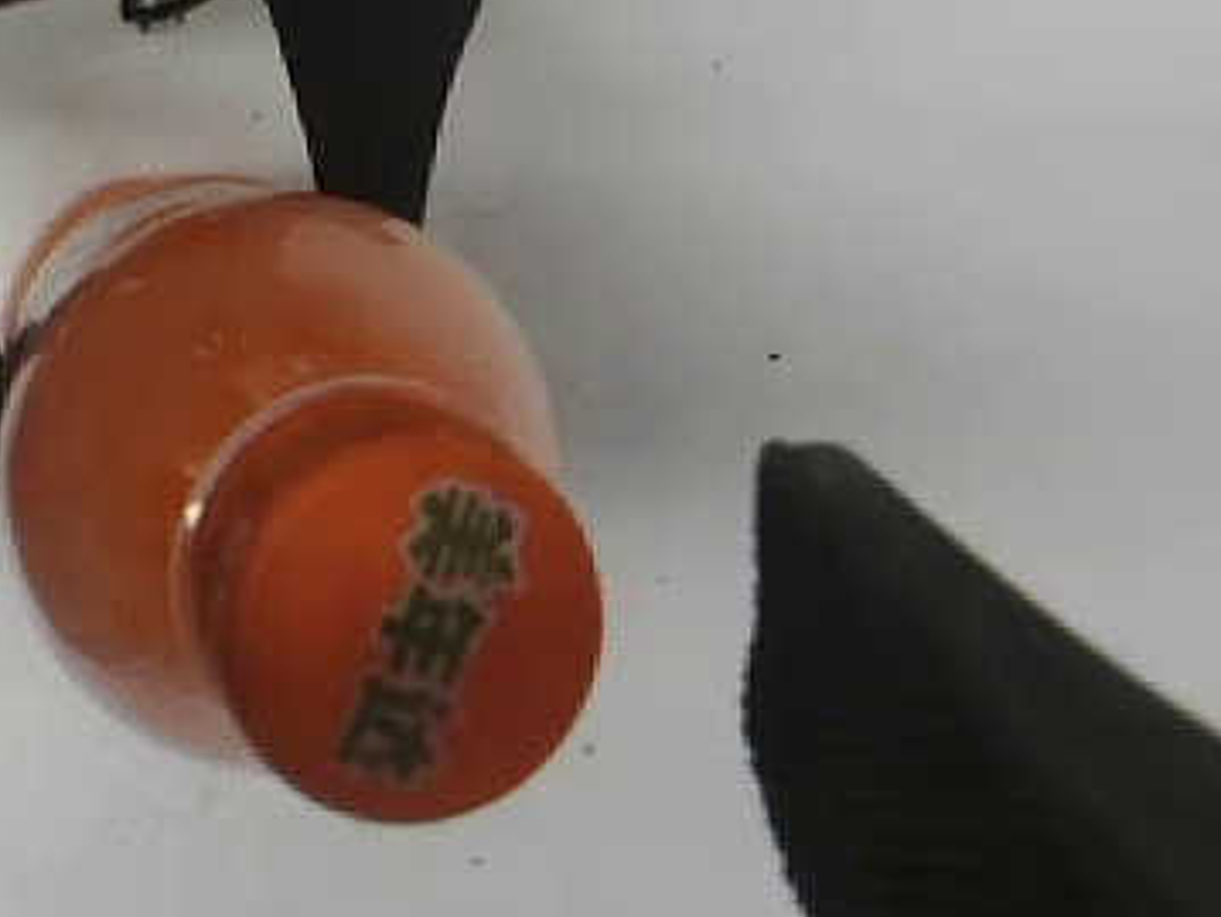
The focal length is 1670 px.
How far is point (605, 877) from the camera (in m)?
0.38
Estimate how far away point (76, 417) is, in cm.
16.0
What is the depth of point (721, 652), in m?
0.39
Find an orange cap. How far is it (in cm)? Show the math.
Location: (407, 598)
Edge pixels: (332, 421), (478, 807)
Span in the image = sqrt((478 - 332)^2 + (807 - 421)^2) = 413 px
True span ≈ 3.0 cm
Depth = focal length * true span / span in the image = 1670 * 3.0 / 413 = 12.1 cm
